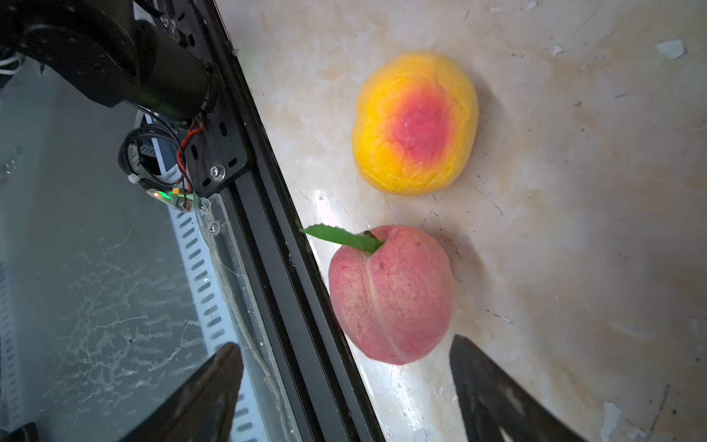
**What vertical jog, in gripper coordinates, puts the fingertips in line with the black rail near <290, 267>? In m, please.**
down by 0.052m

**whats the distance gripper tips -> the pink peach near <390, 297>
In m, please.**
0.037m

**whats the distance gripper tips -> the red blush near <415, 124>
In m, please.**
0.102m

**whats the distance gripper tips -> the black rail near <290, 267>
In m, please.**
0.139m

